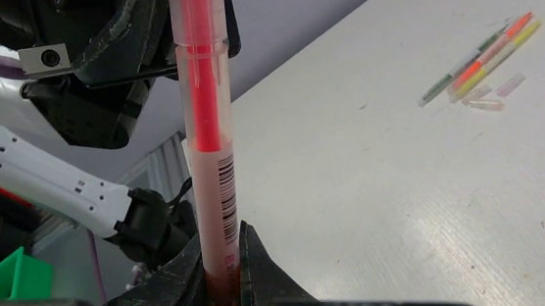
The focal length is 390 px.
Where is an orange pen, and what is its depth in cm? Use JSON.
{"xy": [512, 31], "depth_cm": 49.7}
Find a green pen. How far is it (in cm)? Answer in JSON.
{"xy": [474, 54], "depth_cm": 51.0}
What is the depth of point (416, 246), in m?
0.43
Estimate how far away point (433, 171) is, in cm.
46.0
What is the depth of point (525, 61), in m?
0.47
